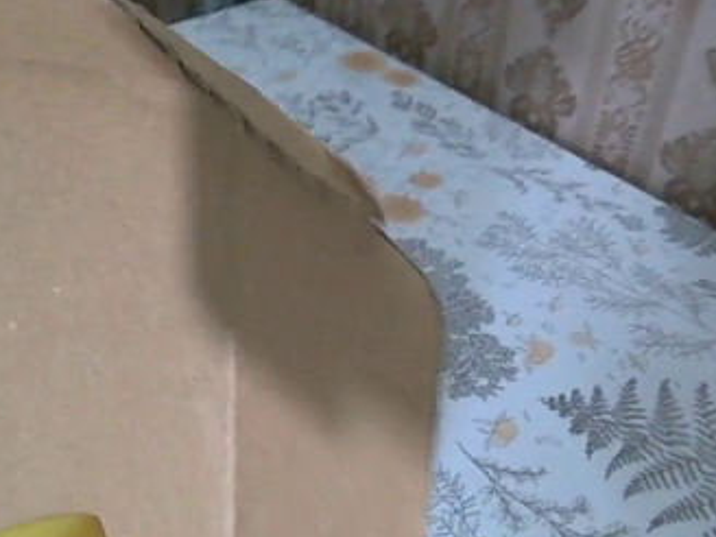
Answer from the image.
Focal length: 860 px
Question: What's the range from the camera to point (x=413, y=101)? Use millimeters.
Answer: Approximately 649 millimeters.

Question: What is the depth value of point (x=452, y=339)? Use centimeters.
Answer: Roughly 45.5 centimeters from the viewpoint.

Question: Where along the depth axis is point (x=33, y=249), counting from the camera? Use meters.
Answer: 0.181 meters or so.

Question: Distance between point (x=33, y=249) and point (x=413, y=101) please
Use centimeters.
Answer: 49.6 centimeters

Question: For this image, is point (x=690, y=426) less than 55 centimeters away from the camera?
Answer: Yes.

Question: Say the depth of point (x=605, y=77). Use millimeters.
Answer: Point (x=605, y=77) sits about 574 millimeters away.

